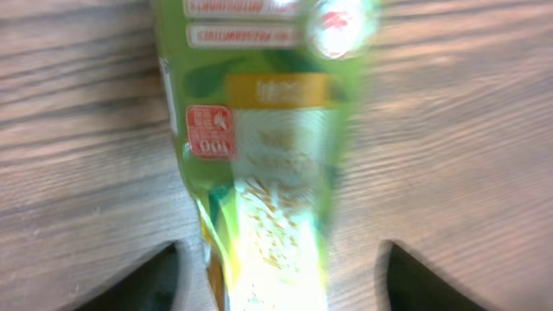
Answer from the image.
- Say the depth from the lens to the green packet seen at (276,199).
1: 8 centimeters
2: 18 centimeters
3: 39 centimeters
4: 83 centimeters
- 1
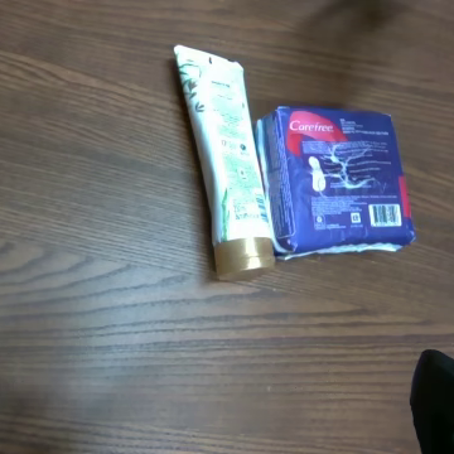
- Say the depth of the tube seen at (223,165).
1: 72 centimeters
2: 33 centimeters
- 2
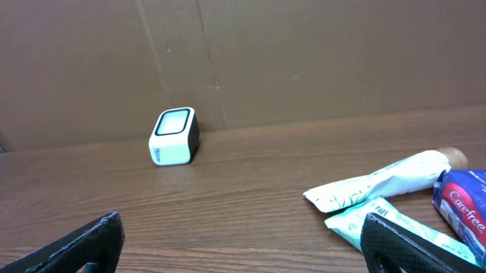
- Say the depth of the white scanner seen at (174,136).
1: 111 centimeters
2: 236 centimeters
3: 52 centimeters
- 3
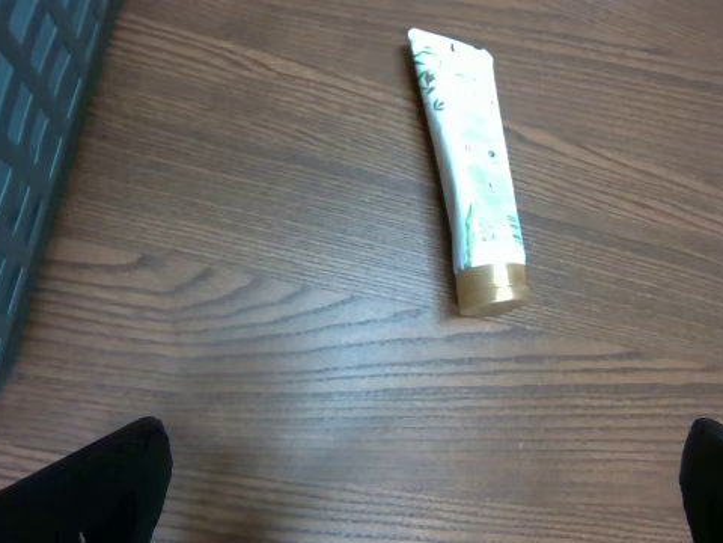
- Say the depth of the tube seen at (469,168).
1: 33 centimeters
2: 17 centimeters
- 1
